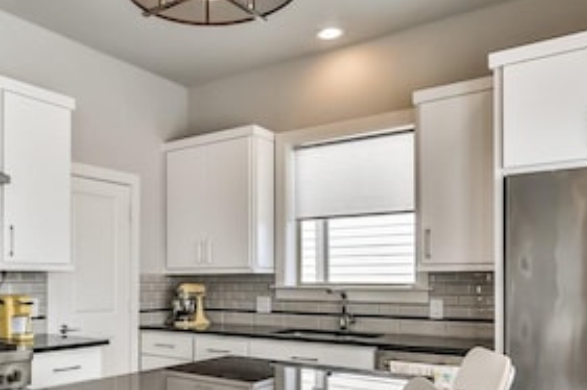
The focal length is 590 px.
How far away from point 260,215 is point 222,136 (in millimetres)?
693

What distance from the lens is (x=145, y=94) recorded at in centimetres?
492

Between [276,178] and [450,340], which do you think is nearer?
[450,340]

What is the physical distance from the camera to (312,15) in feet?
13.6

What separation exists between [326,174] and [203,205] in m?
0.99

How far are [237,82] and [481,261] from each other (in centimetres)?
257

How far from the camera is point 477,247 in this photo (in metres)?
3.71

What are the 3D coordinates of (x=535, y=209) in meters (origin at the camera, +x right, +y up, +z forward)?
(1.17, -0.10, 3.20)

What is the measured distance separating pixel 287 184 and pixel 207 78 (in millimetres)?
1285

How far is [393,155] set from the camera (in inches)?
172

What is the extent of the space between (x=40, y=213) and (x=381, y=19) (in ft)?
8.36

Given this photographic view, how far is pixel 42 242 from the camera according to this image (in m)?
3.46

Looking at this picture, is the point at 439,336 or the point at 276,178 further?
the point at 276,178

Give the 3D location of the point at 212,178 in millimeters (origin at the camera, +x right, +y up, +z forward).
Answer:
(-660, 118, 4731)

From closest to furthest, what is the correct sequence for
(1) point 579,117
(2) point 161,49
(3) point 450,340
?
(1) point 579,117
(3) point 450,340
(2) point 161,49

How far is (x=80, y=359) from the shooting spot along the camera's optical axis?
3.38 m

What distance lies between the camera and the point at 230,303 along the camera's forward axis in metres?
4.92

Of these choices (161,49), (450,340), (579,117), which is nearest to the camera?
(579,117)

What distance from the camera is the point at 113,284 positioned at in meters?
4.36

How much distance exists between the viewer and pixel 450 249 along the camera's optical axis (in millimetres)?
3785

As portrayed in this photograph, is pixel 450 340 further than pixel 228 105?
No

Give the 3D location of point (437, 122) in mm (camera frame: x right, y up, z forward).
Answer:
(840, 411, 3903)

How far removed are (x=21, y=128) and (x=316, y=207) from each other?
7.18ft
